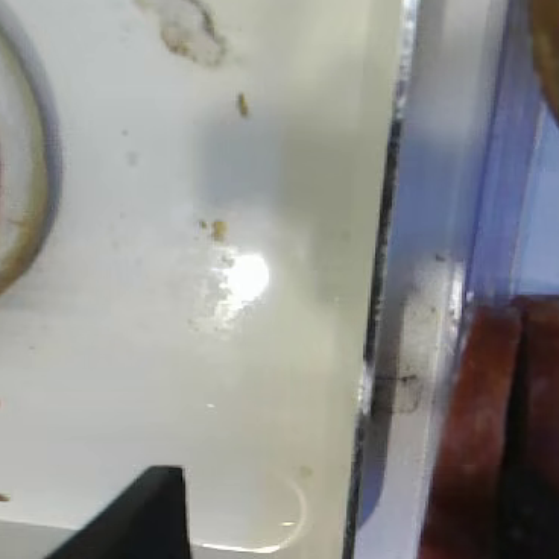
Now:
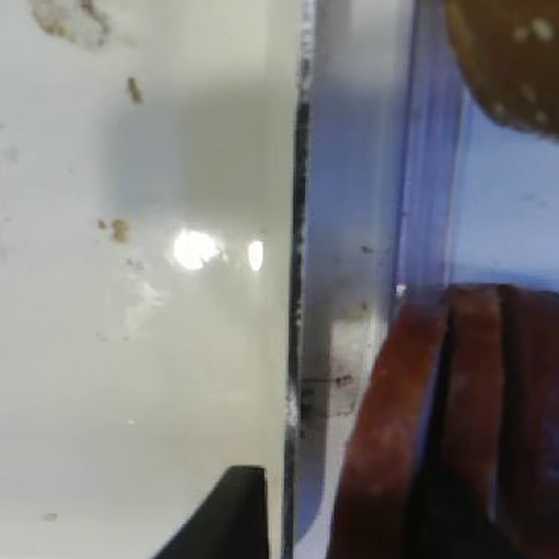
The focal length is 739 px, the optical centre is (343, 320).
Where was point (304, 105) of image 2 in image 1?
[397, 122]
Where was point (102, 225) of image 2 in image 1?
[203, 225]
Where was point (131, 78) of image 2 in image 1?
[241, 94]
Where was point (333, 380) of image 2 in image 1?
[399, 379]
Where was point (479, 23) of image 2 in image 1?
out of view
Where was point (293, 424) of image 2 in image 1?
[365, 411]
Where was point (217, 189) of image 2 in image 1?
[308, 196]
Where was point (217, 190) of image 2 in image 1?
[308, 197]
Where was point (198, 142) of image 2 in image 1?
[294, 153]
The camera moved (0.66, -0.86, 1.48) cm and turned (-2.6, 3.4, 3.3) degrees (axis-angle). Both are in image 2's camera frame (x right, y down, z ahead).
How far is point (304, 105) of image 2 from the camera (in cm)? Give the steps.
In image 1: (397, 122)
Lens distortion: small
Without the rotation = (397, 122) rotated by (2.6, -3.4, -3.3) degrees = (341, 85)
Parallax in x = 341 - 304 = 37 px
Pixels from centre = 341 - 343 = -2 px
Depth = (focal length × move right - pixels from centre × move ahead) / parallax = (739 × 0.66 - (-2) × 1.48) / 37 = (487.74 - (-2.96)) / 37 = 490.7 / 37 = 13.3 cm
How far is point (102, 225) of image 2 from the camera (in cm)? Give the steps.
In image 1: (203, 225)
Lens distortion: small
Without the rotation = (203, 225) rotated by (2.6, -3.4, -3.3) degrees = (150, 199)
Parallax in x = 150 - 102 = 48 px
Pixels from centre = 150 - 343 = -193 px
Depth = (focal length × move right - pixels from centre × move ahead) / parallax = (739 × 0.66 - (-193) × 1.48) / 48 = (487.74 - (-285.64)) / 48 = 773.38 / 48 = 16.1 cm
